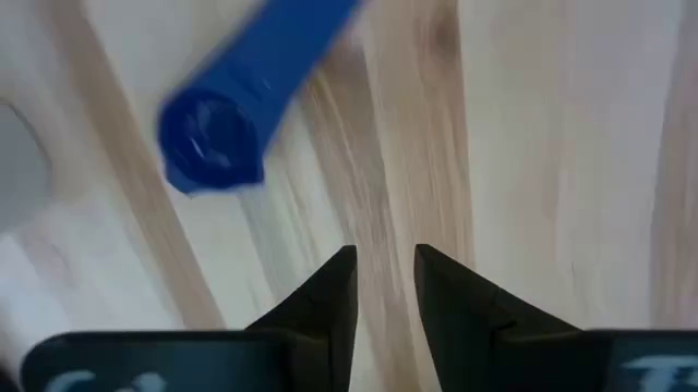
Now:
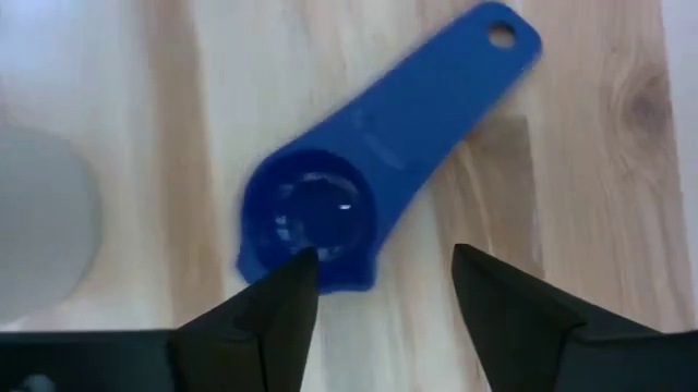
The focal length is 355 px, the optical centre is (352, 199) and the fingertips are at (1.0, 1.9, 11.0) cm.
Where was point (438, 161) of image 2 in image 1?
[299, 80]
